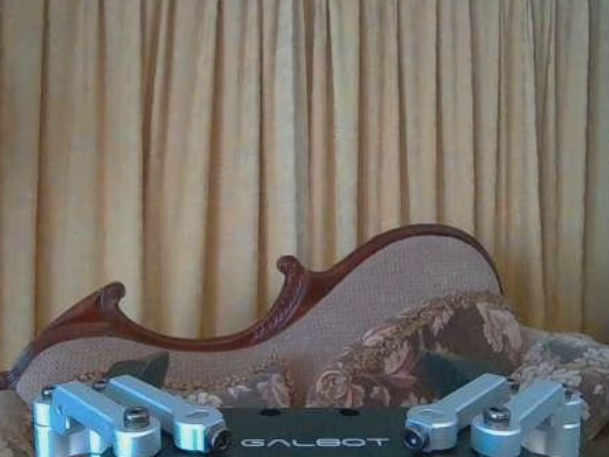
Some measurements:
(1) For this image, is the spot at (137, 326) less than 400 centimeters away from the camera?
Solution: Yes.
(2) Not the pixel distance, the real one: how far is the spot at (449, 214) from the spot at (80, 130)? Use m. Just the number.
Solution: 1.646
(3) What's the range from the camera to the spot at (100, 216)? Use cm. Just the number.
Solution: 207.8
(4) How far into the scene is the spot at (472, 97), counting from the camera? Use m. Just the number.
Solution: 2.591
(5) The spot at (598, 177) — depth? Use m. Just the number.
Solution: 2.788
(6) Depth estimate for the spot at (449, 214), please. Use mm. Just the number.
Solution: 2539
